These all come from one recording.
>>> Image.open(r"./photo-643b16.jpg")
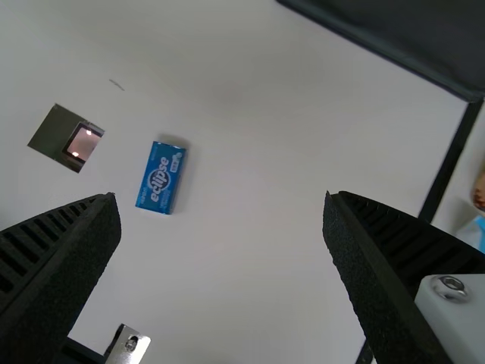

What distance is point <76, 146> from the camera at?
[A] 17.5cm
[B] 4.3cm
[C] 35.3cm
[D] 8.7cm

[C]

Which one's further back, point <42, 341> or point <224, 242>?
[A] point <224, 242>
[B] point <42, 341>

[A]

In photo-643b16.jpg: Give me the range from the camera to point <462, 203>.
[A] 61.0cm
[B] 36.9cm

[B]

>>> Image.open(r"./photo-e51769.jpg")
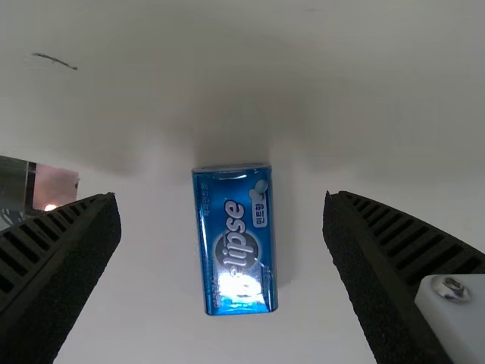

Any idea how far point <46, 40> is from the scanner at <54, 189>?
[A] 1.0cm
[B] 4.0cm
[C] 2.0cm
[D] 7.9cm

[D]

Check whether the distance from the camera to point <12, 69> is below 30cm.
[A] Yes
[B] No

[A]

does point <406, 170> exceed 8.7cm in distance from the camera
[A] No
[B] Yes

[B]

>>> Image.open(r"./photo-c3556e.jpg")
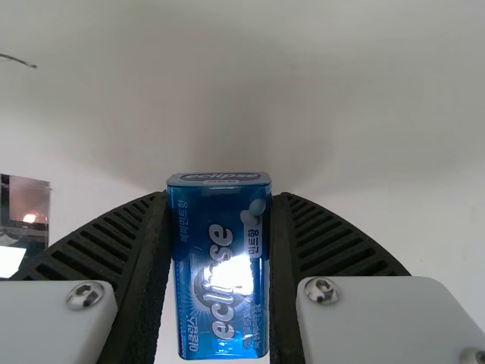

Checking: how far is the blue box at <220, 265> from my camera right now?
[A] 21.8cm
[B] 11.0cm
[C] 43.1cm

[B]

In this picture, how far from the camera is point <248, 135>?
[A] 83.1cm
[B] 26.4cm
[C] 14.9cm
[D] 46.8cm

[C]

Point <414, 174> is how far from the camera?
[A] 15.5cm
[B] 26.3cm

[A]

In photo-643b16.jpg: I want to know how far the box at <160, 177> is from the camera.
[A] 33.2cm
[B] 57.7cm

[A]

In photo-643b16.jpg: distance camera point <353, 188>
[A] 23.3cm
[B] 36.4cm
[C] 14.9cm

[B]

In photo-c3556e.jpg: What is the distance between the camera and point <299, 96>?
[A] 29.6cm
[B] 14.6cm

[B]

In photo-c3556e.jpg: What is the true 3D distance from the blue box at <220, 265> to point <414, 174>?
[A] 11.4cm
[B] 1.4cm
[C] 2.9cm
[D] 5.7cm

[A]

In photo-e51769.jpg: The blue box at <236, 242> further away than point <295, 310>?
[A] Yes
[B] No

[B]

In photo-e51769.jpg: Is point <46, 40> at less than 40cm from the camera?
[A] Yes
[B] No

[A]

